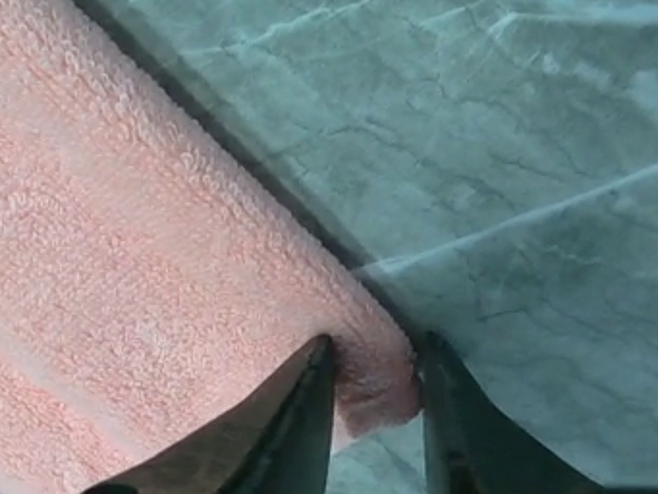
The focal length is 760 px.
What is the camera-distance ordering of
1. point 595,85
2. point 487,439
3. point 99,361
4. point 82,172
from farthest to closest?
1. point 99,361
2. point 82,172
3. point 595,85
4. point 487,439

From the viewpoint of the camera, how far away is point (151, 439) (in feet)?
0.572

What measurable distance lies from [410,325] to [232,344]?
0.118 feet

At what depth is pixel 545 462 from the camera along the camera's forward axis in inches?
3.26

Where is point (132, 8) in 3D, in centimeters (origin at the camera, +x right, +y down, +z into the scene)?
(-3.1, -3.8, 12.4)

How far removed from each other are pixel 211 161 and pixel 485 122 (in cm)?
4.7

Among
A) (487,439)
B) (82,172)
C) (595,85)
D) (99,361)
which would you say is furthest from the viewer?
(99,361)

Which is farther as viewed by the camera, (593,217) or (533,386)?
(533,386)

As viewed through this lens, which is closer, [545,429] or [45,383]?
[545,429]

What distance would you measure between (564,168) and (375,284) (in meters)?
0.042

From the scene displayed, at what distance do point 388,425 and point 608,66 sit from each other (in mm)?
87

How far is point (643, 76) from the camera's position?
0.108m

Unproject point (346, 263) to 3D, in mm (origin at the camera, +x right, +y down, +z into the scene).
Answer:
(3, 3, 141)

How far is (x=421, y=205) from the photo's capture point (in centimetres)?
13.0

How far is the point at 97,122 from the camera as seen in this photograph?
13.4 cm

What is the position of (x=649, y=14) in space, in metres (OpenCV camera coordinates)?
(0.045, -0.033, 0.103)

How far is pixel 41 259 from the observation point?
15.3 cm

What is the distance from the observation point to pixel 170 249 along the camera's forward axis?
5.71 inches

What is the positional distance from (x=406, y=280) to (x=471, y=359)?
22mm

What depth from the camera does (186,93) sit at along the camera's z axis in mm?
130

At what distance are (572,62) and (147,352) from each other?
0.101 meters

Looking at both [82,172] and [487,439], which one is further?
[82,172]

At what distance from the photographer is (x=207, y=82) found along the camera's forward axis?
0.419 ft
